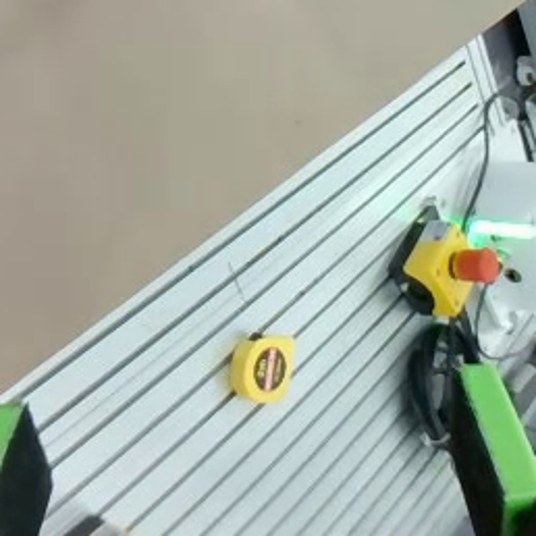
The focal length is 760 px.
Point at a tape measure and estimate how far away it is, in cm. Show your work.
Location: (262, 360)
Edges: (259, 402), (264, 338)
Span in the image = sqrt((264 - 259)**2 + (402 - 338)**2) = 64 px
True span ~ 5.7 cm
Distance from the camera = focal length * true span / span in the image = 760 * 5.7 / 64 = 67.7 cm
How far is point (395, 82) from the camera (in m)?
0.592
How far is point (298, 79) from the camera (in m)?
0.512
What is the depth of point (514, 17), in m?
2.594
